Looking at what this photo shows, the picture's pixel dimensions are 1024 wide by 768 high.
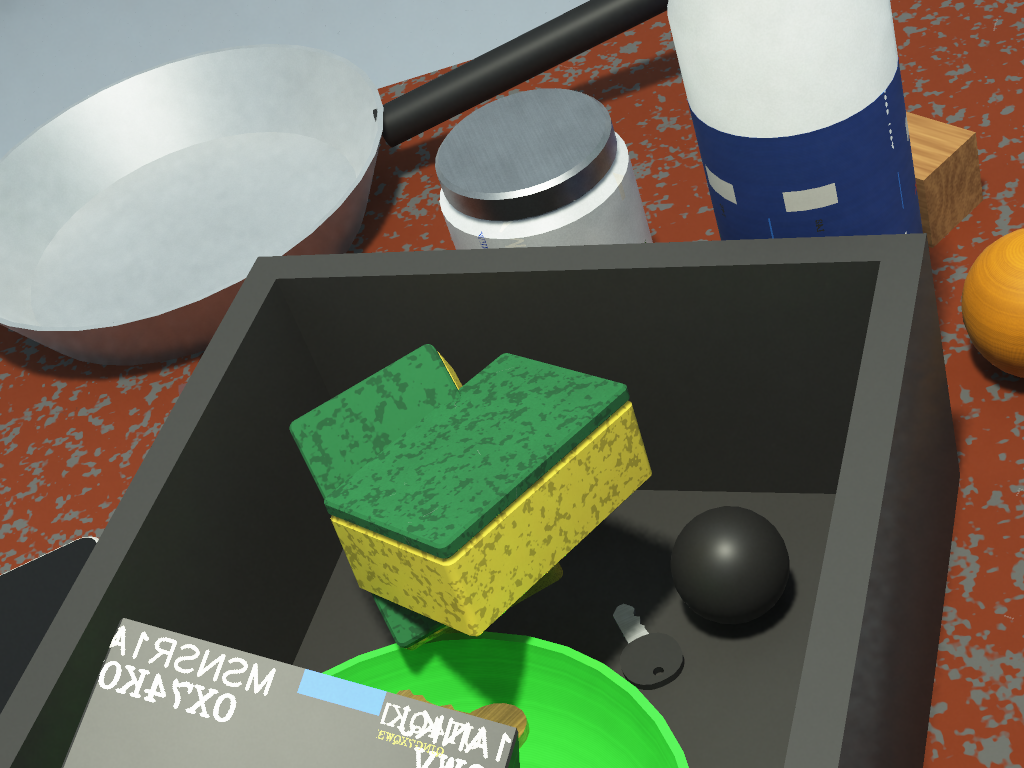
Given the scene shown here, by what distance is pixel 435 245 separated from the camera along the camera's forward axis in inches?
34.05

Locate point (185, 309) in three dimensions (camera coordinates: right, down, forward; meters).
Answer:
(-0.153, -0.035, 0.808)

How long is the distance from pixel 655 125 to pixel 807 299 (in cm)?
30.7

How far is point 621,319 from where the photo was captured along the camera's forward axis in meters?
0.634

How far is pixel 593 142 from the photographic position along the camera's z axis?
28.27 inches

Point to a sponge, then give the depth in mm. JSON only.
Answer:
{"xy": [490, 491], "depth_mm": 547}

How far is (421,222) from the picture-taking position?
34.76 inches

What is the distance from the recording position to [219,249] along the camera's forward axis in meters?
0.907

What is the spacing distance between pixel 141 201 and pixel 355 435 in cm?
40.9

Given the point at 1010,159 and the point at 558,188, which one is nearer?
the point at 558,188

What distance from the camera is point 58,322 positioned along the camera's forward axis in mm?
897

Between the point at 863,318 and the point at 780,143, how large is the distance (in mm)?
67

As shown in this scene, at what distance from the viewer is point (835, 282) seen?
59.4 cm

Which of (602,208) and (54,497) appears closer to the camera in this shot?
(602,208)

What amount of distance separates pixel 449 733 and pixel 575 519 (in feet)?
0.377

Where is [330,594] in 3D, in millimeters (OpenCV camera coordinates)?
(-74, 86, 702)

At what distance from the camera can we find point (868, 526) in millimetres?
498

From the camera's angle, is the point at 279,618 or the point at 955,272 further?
the point at 955,272

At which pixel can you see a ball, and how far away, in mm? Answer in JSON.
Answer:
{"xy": [730, 565], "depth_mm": 608}
